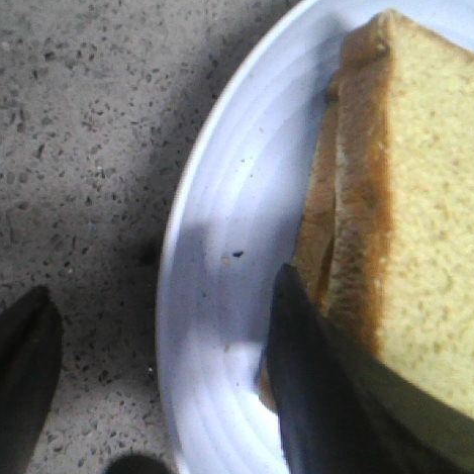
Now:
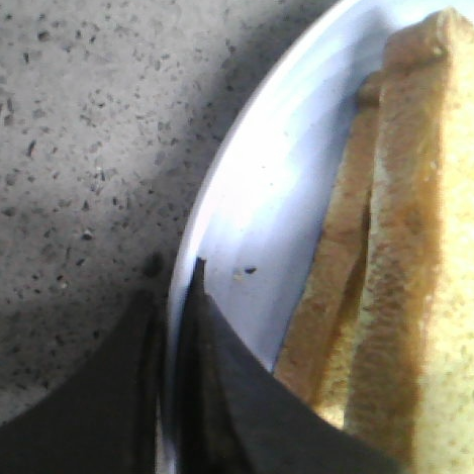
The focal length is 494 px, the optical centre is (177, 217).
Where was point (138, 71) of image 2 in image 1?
[132, 83]
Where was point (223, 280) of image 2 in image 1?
[213, 264]
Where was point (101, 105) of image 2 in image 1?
[100, 113]
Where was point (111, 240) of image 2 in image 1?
[112, 230]
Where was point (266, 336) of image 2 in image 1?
[258, 313]
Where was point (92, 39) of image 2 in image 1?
[91, 57]
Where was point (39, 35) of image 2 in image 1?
[46, 55]
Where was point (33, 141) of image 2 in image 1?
[42, 145]
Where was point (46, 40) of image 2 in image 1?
[52, 59]
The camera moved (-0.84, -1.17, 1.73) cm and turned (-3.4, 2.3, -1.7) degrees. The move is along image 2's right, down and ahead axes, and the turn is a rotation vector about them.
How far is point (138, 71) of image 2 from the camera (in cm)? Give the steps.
Same point in image 1: (132, 83)
Lens distortion: small
Corrected for the turn = (132, 83) rotated by (3.4, -2.3, 1.7) degrees = (115, 49)
Shift in x = 115 - 138 = -23 px
Pixels from centre = 115 - 177 = -62 px
Depth = (focal length * move right - pixels from centre * move ahead) / shift = (494 * (-0.84) - (-62) * 1.73) / (-23) = (-414.96 - (-107.26)) / (-23) = -307.7 / (-23) = 13.4 cm
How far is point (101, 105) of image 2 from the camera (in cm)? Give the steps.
Same point in image 1: (100, 113)
Lens distortion: small
Corrected for the turn = (100, 113) rotated by (3.4, -2.3, 1.7) degrees = (82, 79)
Shift in y = 79 - 105 = -26 px
Pixels from centre = 79 - 217 = -138 px
Depth = (focal length * move down - pixels from centre * move ahead) / shift = (494 * (-1.17) - (-138) * 1.73) / (-26) = (-577.98 - (-238.74)) / (-26) = -339.24 / (-26) = 13.0 cm
